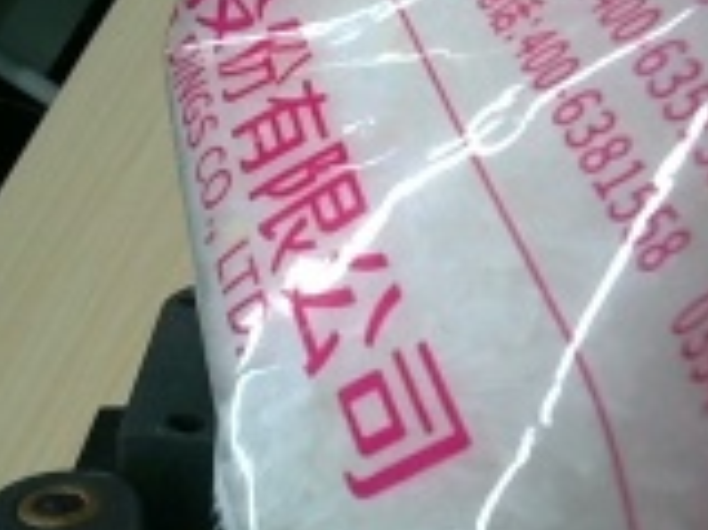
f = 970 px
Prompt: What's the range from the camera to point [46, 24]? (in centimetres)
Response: about 162.8 centimetres

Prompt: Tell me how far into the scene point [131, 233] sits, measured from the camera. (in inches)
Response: about 14.2 inches

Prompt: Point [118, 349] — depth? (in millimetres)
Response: about 329 millimetres

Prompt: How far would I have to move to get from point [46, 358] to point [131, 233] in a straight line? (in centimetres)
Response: about 5.7 centimetres

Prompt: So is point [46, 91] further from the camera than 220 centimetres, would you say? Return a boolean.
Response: false

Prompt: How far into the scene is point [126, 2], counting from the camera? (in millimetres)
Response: about 469 millimetres

